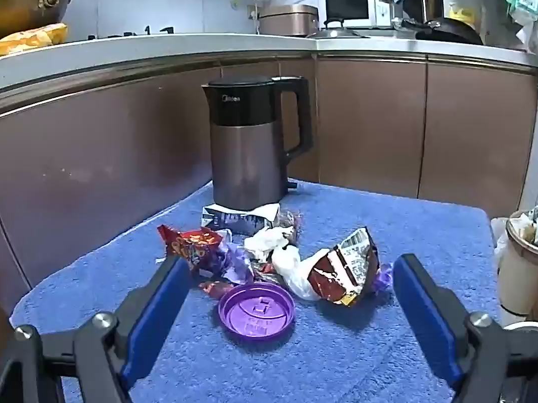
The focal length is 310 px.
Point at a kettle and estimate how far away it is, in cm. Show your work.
Position in the image: (250, 158)
Endpoints: (211, 147), (312, 139)
Span in the image = √((312 − 211)² + (147 − 139)²) = 101 px
Real span ≈ 19.4 cm
Depth = focal length × real span / span in the image = 310 × 19.4 / 101 = 59.5 cm
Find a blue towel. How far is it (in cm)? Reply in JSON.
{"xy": [345, 402], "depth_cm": 21.5}
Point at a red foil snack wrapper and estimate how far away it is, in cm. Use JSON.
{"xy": [345, 273], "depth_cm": 33.6}
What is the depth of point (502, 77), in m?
0.896
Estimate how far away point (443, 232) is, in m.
0.462
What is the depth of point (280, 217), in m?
0.482
